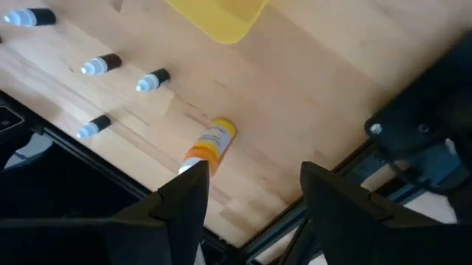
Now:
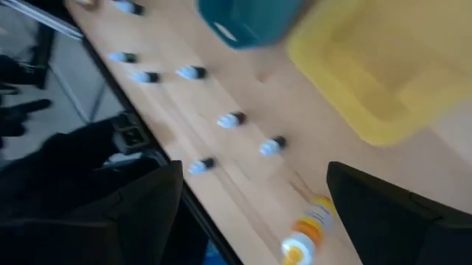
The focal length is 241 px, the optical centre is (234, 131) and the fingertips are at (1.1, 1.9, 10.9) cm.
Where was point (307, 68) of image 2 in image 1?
out of view
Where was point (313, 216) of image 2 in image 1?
[207, 138]
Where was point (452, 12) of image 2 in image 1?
out of view
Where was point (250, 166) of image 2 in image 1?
[143, 111]
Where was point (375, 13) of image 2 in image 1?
out of view
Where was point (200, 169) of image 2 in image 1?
[93, 130]
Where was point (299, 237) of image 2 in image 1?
[191, 161]
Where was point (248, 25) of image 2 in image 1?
out of view
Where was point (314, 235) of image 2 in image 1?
[207, 156]
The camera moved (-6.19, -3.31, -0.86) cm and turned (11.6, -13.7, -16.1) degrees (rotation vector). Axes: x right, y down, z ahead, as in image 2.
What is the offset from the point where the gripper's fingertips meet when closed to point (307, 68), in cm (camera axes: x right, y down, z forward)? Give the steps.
In image 1: out of view, so can't triangulate
Estimated depth ≈ 28.2 cm
Right of the camera = (x − centre x) × depth ÷ focal length = (307 − 234) × 28.2 ÷ 241 = 8.5 cm
Down from the camera = (y − centre y) × depth ÷ focal length = (68 − 131) × 28.2 ÷ 241 = -7.4 cm
From the fingertips = (right, down, depth) − fingertips = (8.5, -7.4, 28.2) − (1.1, 1.9, 10.9) = (7.4, -9.3, 17.3) cm
Between the fingers? no
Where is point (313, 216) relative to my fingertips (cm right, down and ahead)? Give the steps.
In image 1: (207, 138)
Lens distortion: small
Without the rotation = (207, 138) rotated by (-11.6, 13.7, 16.1) degrees = (256, 188)
Shift in x = 256 − 313 = -57 px
Pixels from centre = 256 − 234 = 22 px
Depth = (focal length × move right − pixels from centre × move ahead) ÷ shift = (241 × (-6.19) − 22 × (-0.86)) ÷ (-57) = (-1491.79 − (-18.92)) ÷ (-57) = -1472.87 ÷ (-57) = 25.8 cm
Right of the camera = (x − centre x) × depth ÷ focal length = (313 − 234) × 25.8 ÷ 241 = 8.5 cm
Down from the camera = (y − centre y) × depth ÷ focal length = (216 − 131) × 25.8 ÷ 241 = 9.1 cm
From the fingertips = (right, down, depth) − fingertips = (8.5, 9.1, 25.8) − (1.1, 1.9, 10.9) = (7.4, 7.2, 14.9) cm
Between the fingers? no
